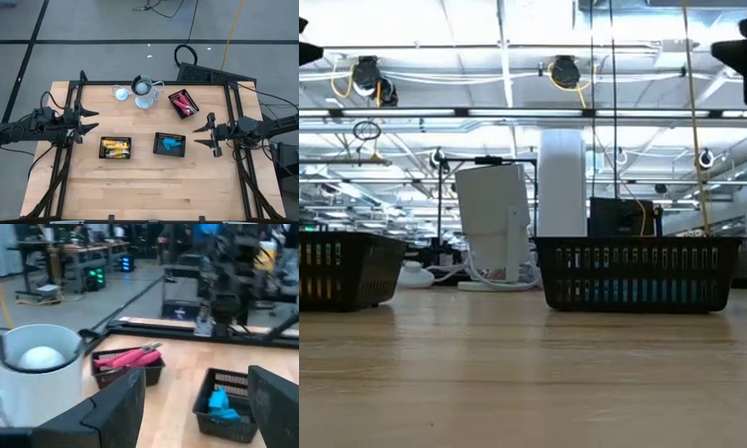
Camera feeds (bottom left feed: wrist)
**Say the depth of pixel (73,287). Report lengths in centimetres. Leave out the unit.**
510.7

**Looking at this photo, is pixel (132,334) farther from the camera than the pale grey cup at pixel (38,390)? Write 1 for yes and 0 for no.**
1

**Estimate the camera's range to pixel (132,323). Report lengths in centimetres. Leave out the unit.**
94.4

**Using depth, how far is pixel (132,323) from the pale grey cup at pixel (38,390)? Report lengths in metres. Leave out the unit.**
0.636

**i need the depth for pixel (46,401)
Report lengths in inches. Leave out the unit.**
13.3

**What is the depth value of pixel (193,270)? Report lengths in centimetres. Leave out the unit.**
146.6

